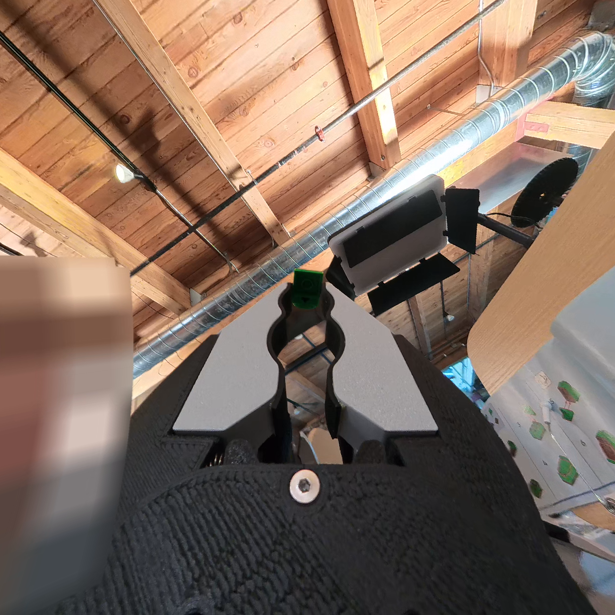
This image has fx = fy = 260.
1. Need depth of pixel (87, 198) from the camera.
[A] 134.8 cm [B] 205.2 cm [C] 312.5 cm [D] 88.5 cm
[B]
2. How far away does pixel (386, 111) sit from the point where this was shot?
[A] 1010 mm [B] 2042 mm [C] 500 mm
[B]
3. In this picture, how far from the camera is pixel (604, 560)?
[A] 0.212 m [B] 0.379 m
[B]
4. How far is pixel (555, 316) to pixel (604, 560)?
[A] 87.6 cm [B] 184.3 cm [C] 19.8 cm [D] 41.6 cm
[D]
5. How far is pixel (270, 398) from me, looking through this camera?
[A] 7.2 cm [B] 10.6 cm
[A]
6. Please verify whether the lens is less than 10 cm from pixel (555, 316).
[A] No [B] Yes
[A]
